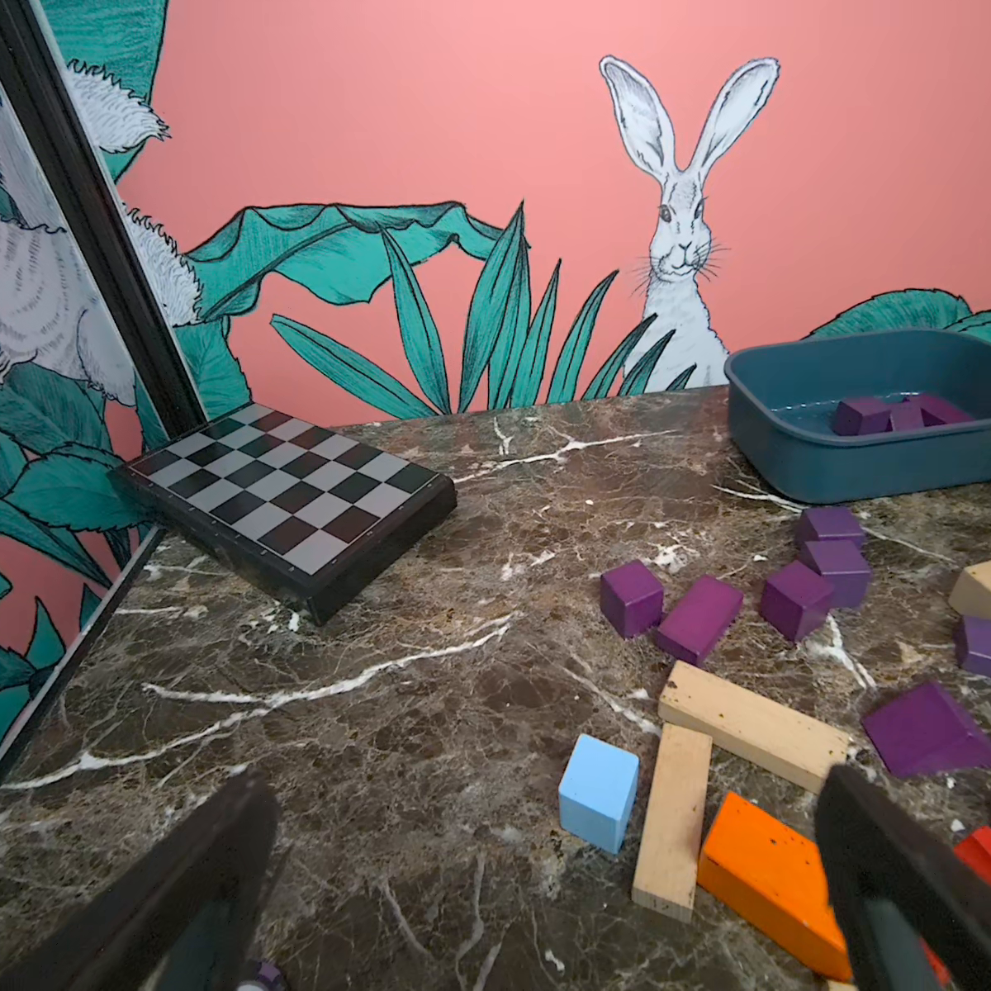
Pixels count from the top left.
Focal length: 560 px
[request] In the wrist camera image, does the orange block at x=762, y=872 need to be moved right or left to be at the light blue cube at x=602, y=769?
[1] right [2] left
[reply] 2
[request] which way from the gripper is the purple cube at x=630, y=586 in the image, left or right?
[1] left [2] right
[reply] 2
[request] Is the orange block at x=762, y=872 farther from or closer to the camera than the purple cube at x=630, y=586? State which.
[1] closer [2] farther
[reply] 1
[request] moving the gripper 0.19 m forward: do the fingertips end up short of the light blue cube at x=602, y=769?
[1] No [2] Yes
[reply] 1
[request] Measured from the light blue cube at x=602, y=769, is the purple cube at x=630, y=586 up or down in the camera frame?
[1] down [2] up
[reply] 2
